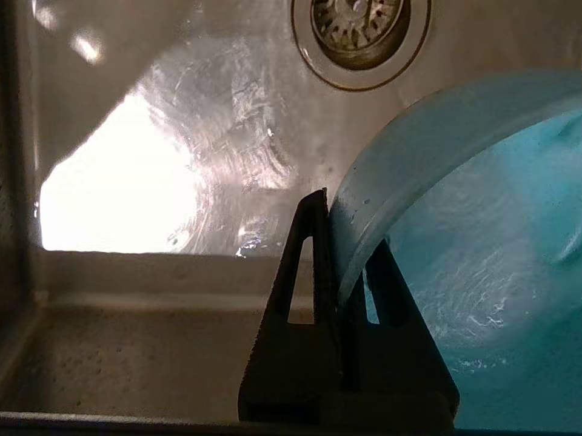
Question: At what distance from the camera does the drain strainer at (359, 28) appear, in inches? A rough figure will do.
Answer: About 12 in.

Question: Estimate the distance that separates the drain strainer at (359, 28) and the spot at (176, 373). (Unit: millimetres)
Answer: About 296 mm.

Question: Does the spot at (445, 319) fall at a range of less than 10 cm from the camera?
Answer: Nope.

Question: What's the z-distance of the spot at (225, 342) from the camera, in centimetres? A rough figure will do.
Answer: About 32 cm.

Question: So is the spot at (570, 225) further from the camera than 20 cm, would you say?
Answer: Nope.

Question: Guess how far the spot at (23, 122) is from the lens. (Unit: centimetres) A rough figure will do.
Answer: About 27 cm.

